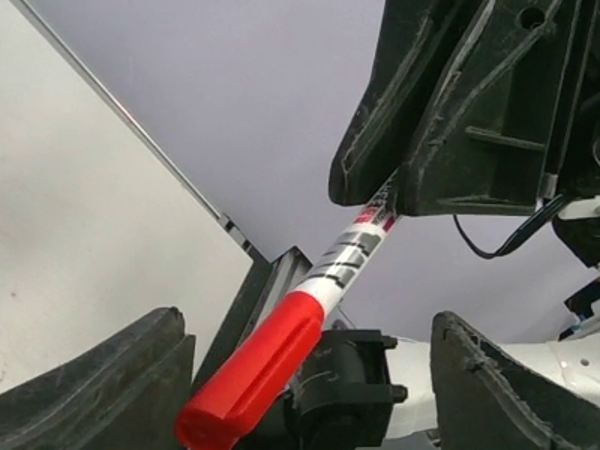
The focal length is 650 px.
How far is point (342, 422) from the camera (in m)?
0.453
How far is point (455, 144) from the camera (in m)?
0.183
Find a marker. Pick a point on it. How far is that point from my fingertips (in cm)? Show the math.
Where the fingertips would meet: pixel (305, 321), depth ≈ 14.9 cm
Marker: pixel (344, 263), depth ≈ 15.6 cm
Ahead = object depth - fingertip depth = 15.6 - 14.9 = 0.7 cm
Right of the fingertips ≈ 0.9 cm
Down from the fingertips ≈ -1.3 cm
Total distance = √(ahead² + right² + down²) = √(0.7² + 0.9² + (-1.3)²) = 1.7 cm
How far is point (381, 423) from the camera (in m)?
0.466
